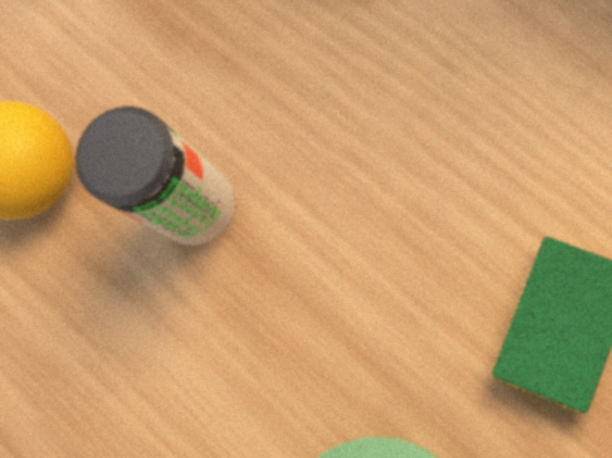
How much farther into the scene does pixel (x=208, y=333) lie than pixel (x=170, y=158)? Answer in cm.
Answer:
About 11.5 cm.
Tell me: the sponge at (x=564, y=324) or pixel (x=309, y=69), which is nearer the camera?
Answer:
The sponge at (x=564, y=324).
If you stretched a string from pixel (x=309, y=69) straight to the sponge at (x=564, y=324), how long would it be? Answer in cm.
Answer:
About 23.3 cm.
